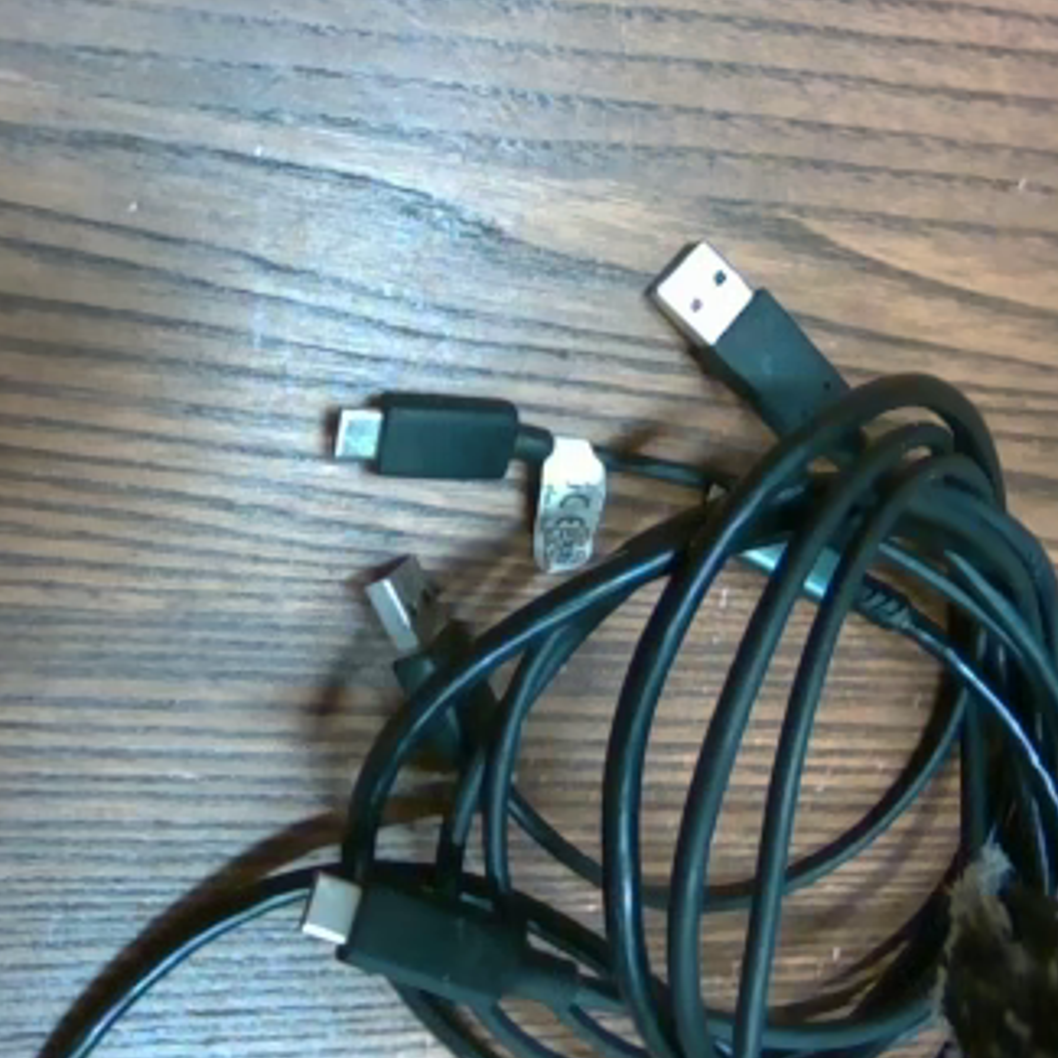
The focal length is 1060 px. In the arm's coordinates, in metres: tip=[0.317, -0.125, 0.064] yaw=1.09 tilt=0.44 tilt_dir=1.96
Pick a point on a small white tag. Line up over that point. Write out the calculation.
Small white tag: at (574, 476)
Going straight down, the gripper lands at: (308, 703)
Gap right in the picture ≈ 0.041 m
Gap up in the picture ≈ 0.036 m
Picture right, in the arm's axes = (cos(yaw), sin(yaw)) = (cos(1.09), sin(1.09)) = (0.462, 0.887)
Picture up, in the arm's axes = (-sin(yaw), cos(yaw)) = (-0.887, 0.462)
Move = gap right × picture right + gap up × picture up = 0.041 × (0.462, 0.887) + 0.036 × (-0.887, 0.462) = (-0.013, 0.053) m
New position = tip + move = (0.317, -0.125) + (-0.013, 0.053) = (0.304, -0.072) m
Distance to move = √((-0.013)² + 0.053²) = 0.055 m
Lined up before the move (within 0.02 m)? 0.055 ≥ 0.02, so no
